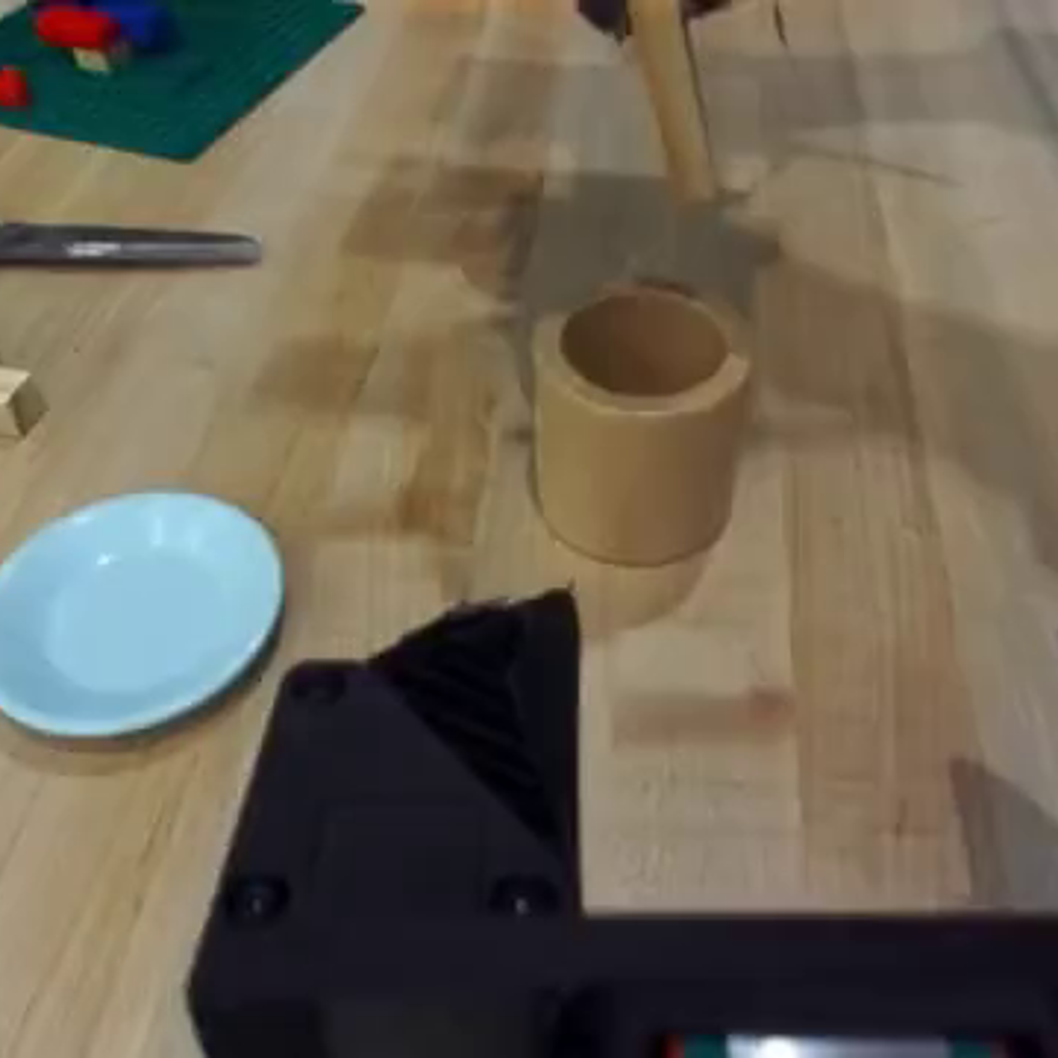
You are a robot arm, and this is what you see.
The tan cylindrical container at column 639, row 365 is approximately 5.5 cm in width.
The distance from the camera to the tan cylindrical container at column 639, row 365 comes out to 30.7 cm.
